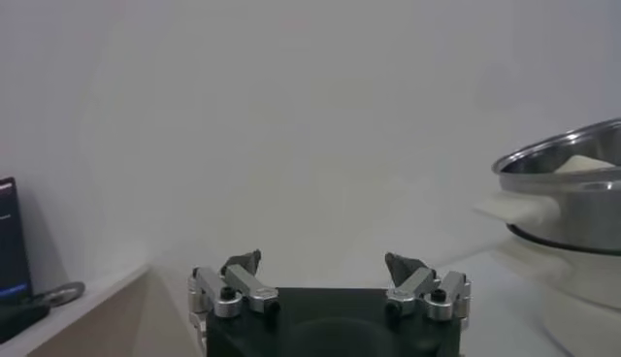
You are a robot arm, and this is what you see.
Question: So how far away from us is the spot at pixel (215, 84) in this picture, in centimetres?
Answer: 64.0 centimetres

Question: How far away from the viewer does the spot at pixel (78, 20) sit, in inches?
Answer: 24.7 inches

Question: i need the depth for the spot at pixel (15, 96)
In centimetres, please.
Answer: 64.1 centimetres

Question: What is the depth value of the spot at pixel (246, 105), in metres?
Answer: 0.644 metres

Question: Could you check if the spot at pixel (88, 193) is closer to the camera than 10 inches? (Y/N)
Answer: N

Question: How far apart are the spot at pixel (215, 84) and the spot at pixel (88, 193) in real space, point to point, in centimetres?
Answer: 35.2 centimetres

